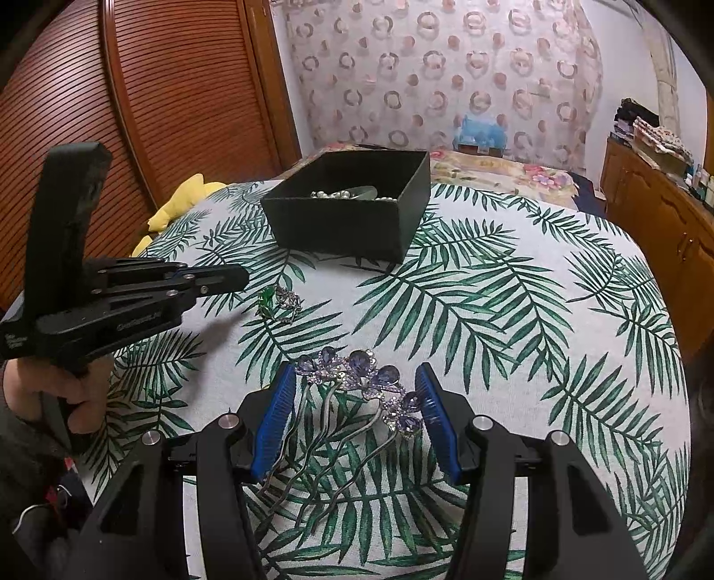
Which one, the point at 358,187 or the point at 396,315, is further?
the point at 358,187

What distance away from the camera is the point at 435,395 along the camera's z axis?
3.68 inches

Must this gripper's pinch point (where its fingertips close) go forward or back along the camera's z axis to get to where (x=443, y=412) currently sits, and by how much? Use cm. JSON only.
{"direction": "back", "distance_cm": 4.6}

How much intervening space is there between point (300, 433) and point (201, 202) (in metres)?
0.467

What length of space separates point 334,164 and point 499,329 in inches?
10.18

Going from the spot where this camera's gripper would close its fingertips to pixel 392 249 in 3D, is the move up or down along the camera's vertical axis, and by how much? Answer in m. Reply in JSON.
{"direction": "up", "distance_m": 0.077}

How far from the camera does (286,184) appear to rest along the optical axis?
0.251m

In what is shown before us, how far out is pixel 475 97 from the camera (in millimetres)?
1370

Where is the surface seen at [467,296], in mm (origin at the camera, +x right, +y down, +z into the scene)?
(81, -4, 186)

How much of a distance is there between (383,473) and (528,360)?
4.22 inches

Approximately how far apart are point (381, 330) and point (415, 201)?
11.9 cm

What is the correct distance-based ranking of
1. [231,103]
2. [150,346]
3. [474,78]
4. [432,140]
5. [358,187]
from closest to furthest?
[150,346] → [358,187] → [231,103] → [474,78] → [432,140]

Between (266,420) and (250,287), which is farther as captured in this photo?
(250,287)

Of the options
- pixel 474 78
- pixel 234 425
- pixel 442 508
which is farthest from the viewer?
pixel 474 78

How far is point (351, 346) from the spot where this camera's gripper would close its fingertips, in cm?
4.5

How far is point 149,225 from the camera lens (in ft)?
1.845

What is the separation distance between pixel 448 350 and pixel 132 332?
17.3cm

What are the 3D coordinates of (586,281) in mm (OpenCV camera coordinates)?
(197, -17, 172)

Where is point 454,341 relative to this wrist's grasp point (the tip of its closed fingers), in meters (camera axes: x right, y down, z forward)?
(0.060, -0.011, 0.034)

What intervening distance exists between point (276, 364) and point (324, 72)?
2.314 metres

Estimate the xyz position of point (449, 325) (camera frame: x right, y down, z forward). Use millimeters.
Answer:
(61, 16, 172)

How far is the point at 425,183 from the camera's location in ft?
0.814

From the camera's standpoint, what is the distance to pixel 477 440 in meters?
0.068

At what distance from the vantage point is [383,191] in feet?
0.983

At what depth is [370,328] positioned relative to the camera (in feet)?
0.594

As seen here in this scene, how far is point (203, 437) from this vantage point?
64 millimetres
